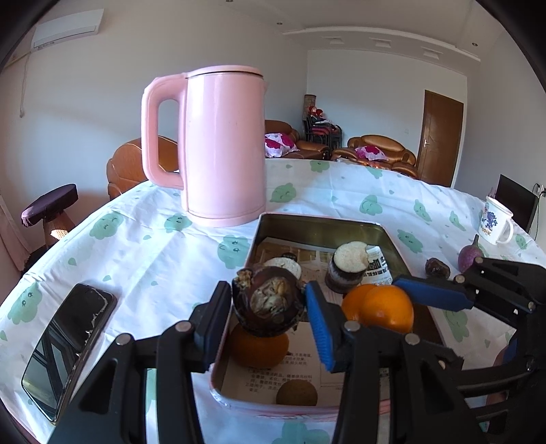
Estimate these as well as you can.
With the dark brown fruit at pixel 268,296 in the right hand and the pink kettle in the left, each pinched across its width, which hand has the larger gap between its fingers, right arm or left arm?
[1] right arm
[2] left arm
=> [2] left arm
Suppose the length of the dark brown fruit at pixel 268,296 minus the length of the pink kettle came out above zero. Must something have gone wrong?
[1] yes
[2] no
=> [1] yes
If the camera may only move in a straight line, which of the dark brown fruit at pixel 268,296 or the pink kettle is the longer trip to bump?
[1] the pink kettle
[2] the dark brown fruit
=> [1] the pink kettle
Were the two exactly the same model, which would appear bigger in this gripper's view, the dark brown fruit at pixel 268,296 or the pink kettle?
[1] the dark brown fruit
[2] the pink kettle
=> [1] the dark brown fruit
